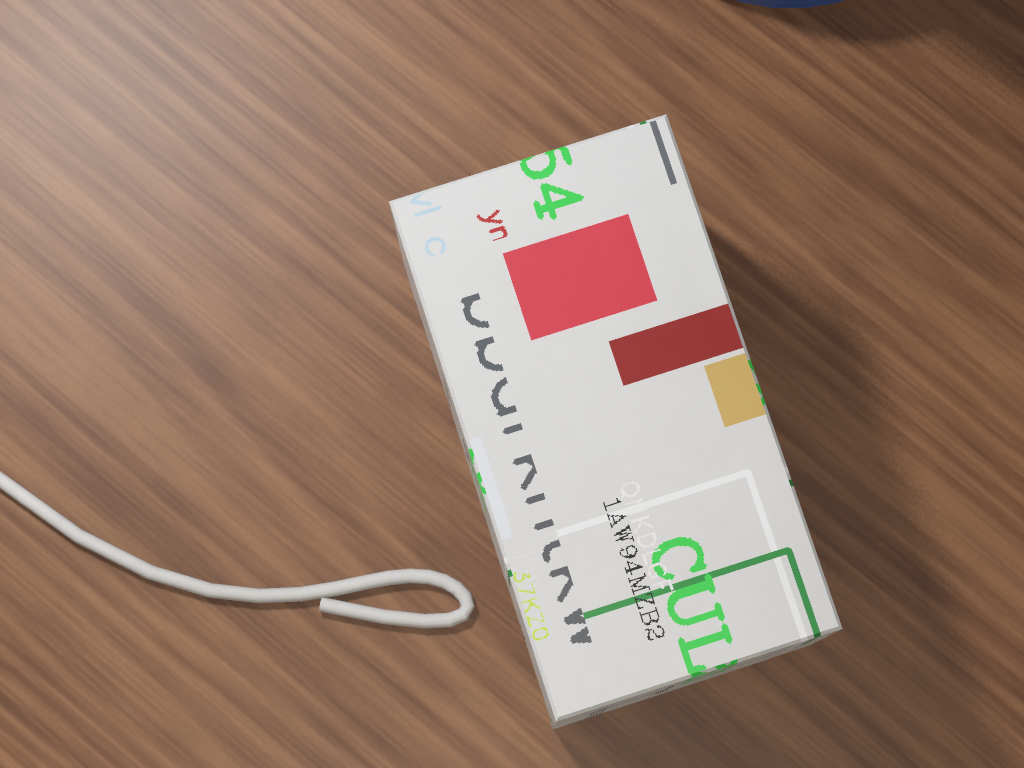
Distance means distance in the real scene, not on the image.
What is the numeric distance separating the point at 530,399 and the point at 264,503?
10.3 cm

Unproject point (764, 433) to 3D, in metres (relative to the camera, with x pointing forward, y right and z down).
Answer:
(0.563, 0.057, 0.011)

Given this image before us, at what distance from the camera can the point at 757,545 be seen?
55.9 cm

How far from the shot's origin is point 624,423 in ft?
1.848

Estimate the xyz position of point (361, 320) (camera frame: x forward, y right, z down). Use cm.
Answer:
(64.5, -3.9, -1.7)

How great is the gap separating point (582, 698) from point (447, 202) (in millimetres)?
118

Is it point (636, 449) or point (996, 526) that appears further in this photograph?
point (996, 526)

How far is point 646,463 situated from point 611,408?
15mm

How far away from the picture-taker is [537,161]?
57.3 cm

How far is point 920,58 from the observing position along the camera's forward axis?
2.149 feet

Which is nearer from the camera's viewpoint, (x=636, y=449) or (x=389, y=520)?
(x=636, y=449)

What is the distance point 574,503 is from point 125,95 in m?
0.182

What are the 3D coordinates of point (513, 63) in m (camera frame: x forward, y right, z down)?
(0.656, 0.000, -0.085)

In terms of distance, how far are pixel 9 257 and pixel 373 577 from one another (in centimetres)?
12.8

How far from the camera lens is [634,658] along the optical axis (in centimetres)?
55.5

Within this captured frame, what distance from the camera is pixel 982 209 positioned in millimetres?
648

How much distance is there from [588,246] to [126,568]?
0.505 feet

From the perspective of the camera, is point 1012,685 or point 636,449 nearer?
point 636,449

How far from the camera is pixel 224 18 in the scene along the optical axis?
0.658m

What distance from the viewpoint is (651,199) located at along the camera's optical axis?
0.572 meters

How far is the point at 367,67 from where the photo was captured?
65.6 cm
